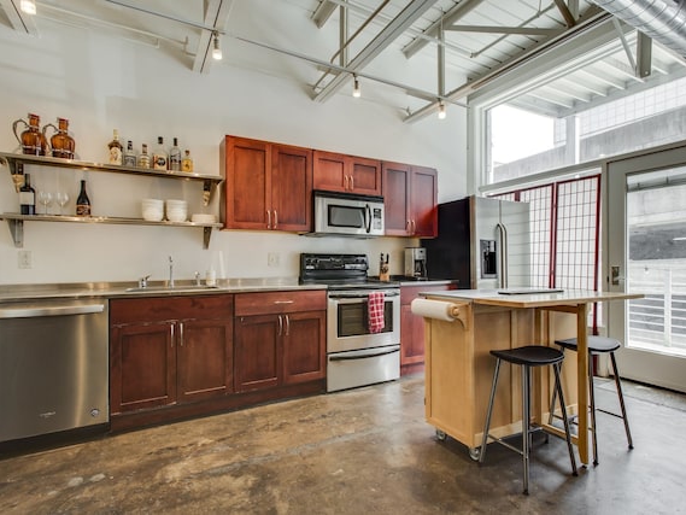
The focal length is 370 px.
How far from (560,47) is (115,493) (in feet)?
17.3

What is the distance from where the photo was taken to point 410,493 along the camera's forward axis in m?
1.84

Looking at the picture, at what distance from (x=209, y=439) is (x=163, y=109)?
8.98 feet

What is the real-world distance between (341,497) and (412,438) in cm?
76

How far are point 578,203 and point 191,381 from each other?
4326 mm

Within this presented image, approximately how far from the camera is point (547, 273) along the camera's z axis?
441 cm

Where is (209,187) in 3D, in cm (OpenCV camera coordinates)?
(-120, -63, 329)

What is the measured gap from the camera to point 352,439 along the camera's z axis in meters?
2.42

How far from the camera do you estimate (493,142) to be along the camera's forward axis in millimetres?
5099

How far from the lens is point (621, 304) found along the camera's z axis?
353 centimetres

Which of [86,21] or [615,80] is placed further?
[615,80]

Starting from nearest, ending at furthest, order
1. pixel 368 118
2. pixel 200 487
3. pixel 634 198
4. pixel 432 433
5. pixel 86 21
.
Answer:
pixel 200 487
pixel 432 433
pixel 86 21
pixel 634 198
pixel 368 118

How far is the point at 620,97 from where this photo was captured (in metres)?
4.04

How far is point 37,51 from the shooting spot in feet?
9.28

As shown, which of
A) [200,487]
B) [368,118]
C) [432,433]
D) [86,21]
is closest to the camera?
[200,487]

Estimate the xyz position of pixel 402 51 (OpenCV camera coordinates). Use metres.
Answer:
(0.73, -2.56, 4.53)

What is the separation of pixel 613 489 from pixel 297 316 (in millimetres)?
2294

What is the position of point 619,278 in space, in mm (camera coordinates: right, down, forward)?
(2690, 200, 3545)

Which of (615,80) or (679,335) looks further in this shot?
(615,80)

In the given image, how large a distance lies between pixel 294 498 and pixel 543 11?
15.0 ft

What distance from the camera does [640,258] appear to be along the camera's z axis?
3415 millimetres

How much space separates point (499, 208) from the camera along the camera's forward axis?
4.17 m

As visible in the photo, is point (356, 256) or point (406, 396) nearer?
point (406, 396)
